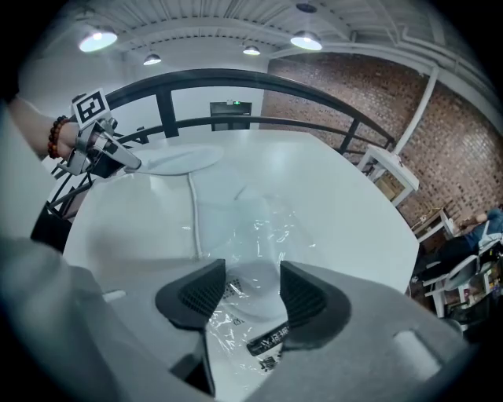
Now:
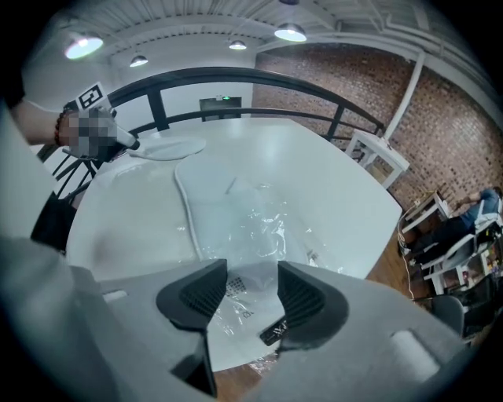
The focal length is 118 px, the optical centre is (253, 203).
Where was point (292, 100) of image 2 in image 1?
[303, 108]
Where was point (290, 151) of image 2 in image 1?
[319, 180]
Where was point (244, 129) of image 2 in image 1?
[265, 144]
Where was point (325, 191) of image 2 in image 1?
[360, 237]
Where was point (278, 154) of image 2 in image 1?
[308, 183]
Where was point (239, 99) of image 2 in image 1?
[249, 104]
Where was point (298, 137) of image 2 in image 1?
[323, 159]
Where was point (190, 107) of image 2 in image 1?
[200, 110]
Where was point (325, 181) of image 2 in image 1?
[359, 222]
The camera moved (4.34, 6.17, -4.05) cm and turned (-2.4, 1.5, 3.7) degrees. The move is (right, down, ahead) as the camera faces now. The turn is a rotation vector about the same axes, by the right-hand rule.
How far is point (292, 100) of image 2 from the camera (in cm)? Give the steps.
Same point in image 1: (303, 108)
Lens distortion: too large to triangulate
Depth by eye ≈ 270.8 cm
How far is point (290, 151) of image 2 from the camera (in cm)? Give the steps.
Same point in image 1: (319, 180)
Lens distortion: too large to triangulate
Depth by eye ≈ 28.6 cm
